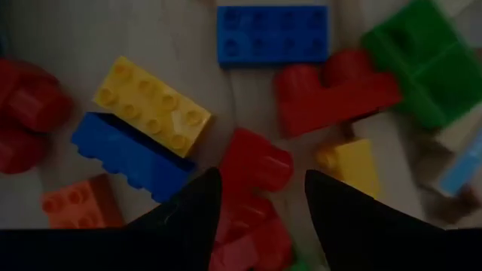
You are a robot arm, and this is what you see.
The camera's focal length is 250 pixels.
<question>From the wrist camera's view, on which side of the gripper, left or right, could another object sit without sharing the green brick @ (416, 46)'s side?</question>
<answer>left</answer>
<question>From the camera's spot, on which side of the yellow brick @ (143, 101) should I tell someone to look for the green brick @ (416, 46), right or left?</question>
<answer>right</answer>
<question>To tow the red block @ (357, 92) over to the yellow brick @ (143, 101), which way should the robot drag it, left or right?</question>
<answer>left</answer>
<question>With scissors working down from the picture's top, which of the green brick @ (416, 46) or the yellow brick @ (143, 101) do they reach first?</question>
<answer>the green brick</answer>
